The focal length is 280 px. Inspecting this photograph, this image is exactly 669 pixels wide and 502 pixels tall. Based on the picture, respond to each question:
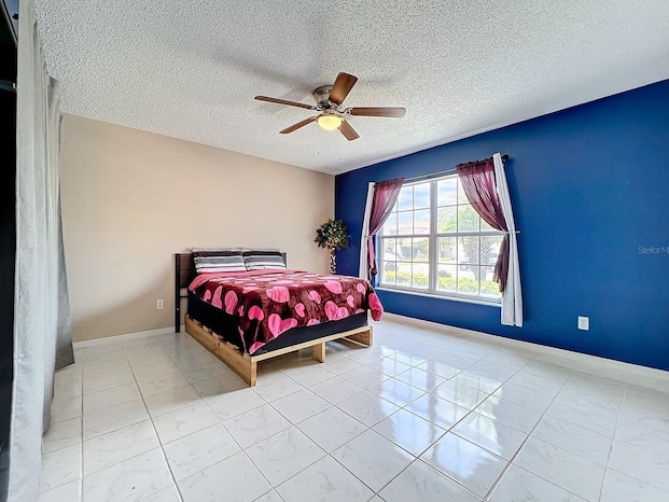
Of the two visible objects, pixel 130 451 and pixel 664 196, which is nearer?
pixel 130 451

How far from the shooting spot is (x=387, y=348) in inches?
120

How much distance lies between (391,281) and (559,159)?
259 centimetres

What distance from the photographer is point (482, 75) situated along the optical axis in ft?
7.41

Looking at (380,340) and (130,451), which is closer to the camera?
(130,451)

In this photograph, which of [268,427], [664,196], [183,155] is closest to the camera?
[268,427]

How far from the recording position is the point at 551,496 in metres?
1.24

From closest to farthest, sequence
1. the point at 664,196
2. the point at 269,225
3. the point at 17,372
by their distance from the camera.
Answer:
1. the point at 17,372
2. the point at 664,196
3. the point at 269,225

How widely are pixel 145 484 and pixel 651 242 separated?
12.7 ft

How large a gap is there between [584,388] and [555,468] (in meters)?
1.16

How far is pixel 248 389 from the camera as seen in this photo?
2152 mm

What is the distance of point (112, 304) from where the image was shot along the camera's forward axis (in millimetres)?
3177

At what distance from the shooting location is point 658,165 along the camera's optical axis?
234cm

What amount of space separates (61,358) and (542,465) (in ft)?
11.8

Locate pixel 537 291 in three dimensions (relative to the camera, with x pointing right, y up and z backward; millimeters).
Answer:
(2157, -428, -2997)

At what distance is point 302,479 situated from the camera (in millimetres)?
1316

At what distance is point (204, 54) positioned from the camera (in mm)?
2017

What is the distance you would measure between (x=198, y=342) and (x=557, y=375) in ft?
11.6

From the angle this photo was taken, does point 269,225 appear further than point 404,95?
Yes

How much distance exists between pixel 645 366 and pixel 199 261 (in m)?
4.58

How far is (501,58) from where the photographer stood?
2.05 m

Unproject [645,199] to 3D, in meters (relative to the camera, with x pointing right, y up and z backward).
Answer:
(2.65, 0.44, -2.40)

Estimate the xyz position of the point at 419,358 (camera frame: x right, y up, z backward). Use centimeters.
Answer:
(84, -105, -277)
